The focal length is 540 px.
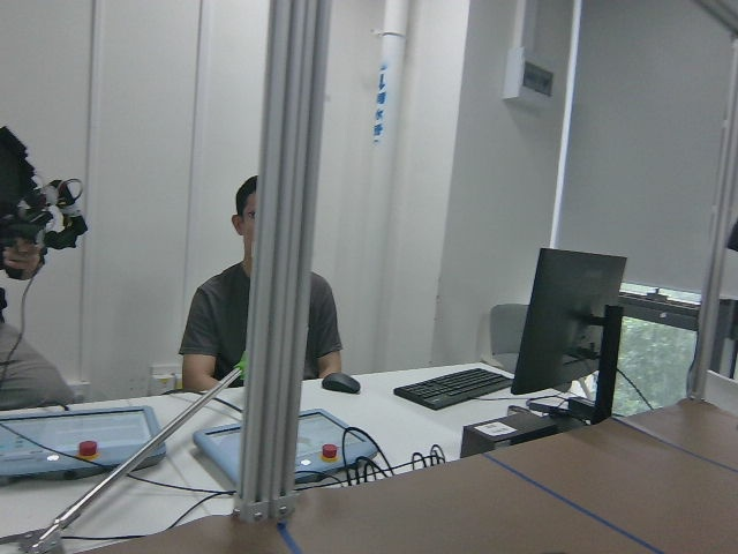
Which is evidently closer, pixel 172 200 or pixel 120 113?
pixel 120 113

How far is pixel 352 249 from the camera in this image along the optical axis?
2.808 m

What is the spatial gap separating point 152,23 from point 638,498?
7.738ft

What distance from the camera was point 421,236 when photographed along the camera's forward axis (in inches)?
101.28

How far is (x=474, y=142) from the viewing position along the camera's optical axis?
98.99 inches

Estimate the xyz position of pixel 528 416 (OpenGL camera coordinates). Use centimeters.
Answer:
(35.7, -30.6, -119.6)

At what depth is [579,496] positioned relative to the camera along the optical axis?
2.547 ft

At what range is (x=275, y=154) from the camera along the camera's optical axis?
1.865 feet

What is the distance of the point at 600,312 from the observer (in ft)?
4.435

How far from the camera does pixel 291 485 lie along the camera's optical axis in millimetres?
638

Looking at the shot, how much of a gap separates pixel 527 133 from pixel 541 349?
1893 millimetres

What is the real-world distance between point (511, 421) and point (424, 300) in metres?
1.422

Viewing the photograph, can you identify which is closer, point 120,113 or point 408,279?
point 120,113

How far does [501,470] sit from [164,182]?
6.478ft

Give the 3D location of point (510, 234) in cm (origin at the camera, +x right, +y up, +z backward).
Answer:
(73.3, 23.0, -277.9)

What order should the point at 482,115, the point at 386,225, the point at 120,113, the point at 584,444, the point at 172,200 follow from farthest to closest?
the point at 386,225 > the point at 482,115 > the point at 172,200 > the point at 120,113 > the point at 584,444

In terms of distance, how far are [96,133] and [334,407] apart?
1.592 m

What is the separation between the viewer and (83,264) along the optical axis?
7.135 ft

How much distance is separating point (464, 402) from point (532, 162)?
69.87 inches

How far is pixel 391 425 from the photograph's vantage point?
1.218 m

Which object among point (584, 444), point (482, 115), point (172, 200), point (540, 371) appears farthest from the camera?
point (482, 115)

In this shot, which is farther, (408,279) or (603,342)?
(408,279)

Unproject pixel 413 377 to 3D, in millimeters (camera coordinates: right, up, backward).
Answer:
(134, -298, -1614)
